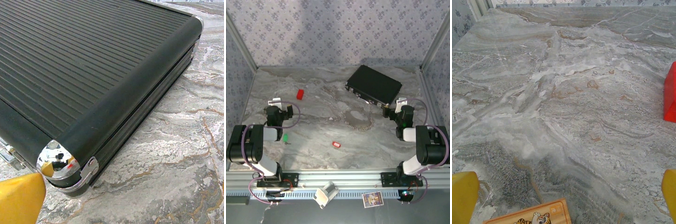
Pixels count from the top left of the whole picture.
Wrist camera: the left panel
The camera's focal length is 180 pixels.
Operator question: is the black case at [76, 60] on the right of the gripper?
no
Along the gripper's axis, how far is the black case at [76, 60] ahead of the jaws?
About 7.4 centimeters.
